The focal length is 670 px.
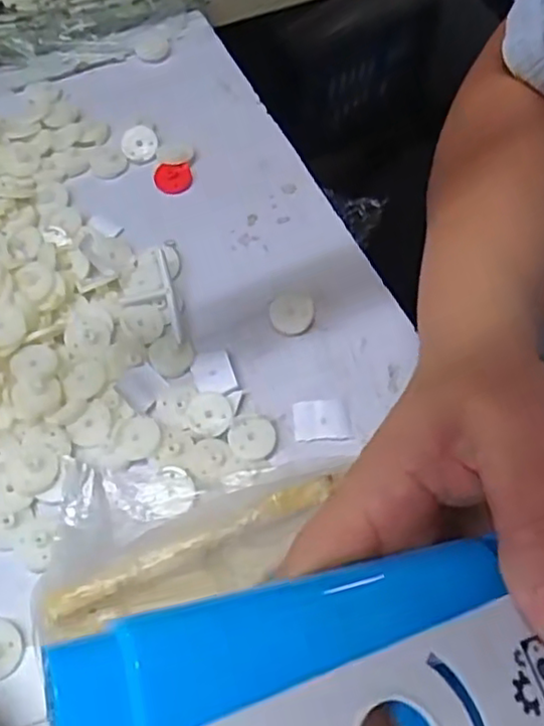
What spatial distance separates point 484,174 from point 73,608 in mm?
260

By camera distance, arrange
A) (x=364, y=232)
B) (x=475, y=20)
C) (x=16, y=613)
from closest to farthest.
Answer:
1. (x=16, y=613)
2. (x=364, y=232)
3. (x=475, y=20)

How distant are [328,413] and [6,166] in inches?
9.58

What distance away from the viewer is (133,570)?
0.267 metres

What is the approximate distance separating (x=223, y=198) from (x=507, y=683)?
311mm

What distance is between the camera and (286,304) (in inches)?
14.42

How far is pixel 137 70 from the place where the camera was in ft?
1.477

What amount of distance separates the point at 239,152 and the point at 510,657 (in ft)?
1.108

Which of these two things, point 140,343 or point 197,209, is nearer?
point 140,343

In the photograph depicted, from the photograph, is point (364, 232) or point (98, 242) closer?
point (98, 242)

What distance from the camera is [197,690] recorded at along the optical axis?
5.68 inches

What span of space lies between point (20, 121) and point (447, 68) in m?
0.830

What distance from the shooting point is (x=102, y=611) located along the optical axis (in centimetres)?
26.7

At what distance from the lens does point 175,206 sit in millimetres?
400

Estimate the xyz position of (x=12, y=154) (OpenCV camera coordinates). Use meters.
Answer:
(-0.158, -0.126, 0.394)

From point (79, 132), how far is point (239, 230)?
0.413 feet

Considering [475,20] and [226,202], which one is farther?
[475,20]

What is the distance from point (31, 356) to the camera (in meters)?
0.333

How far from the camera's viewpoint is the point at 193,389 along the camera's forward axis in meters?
0.338

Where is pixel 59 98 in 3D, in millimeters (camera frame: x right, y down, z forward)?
(-144, -179, 439)

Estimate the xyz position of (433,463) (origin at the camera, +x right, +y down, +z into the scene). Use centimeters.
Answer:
(4.5, 2.8, 19.3)

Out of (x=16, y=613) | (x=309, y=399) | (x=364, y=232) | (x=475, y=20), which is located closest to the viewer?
(x=16, y=613)

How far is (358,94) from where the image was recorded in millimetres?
1004
